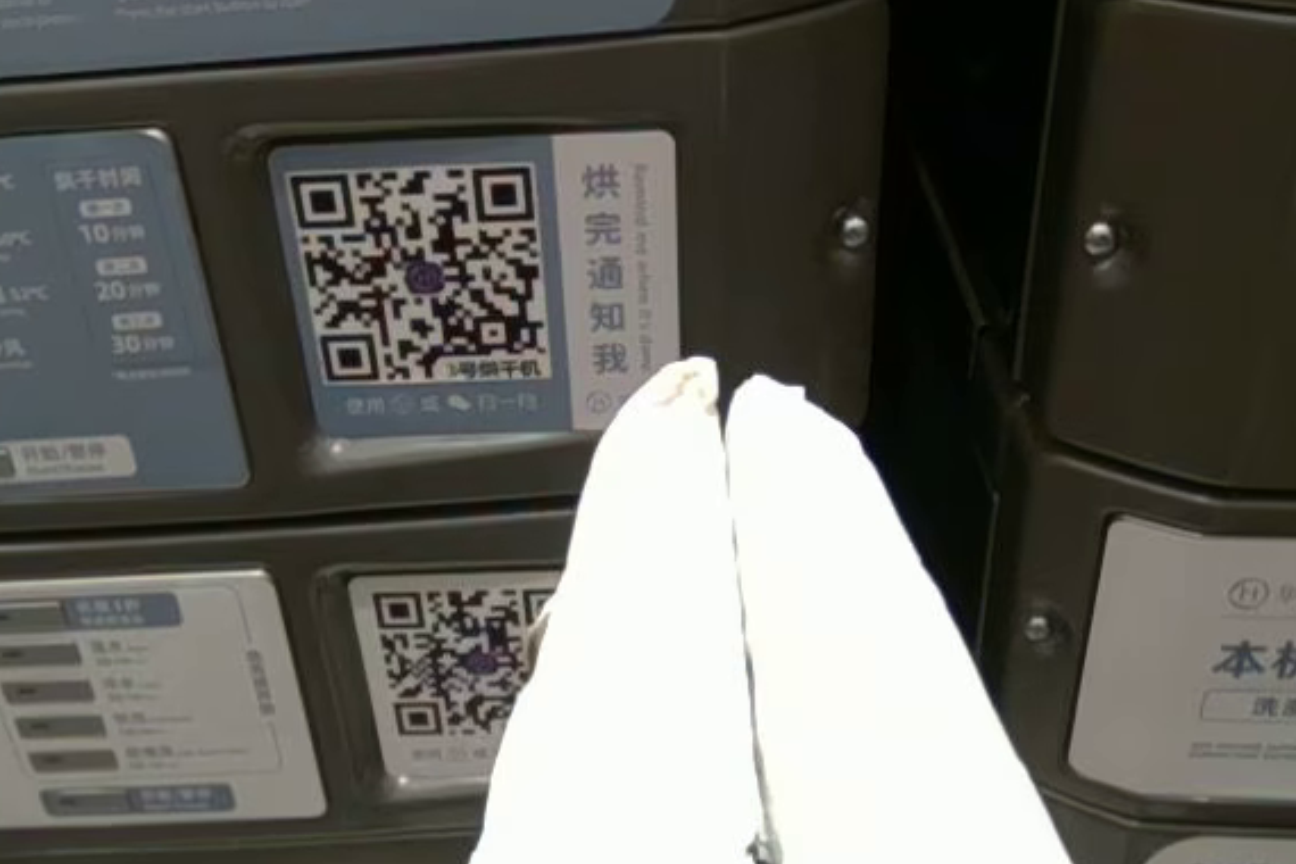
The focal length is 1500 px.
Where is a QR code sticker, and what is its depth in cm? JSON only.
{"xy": [417, 230], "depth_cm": 37.8}
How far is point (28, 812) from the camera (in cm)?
50.0
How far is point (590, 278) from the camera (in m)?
0.386
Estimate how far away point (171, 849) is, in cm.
51.2
